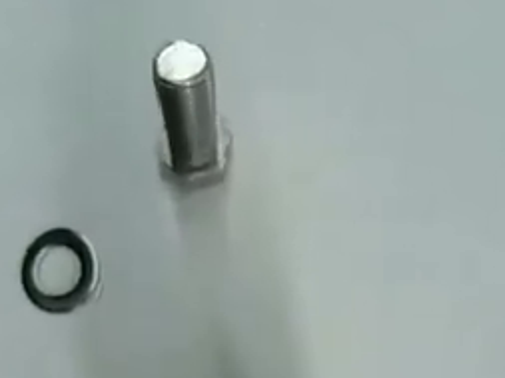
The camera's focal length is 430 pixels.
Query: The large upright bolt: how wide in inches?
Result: approx. 0.7 inches
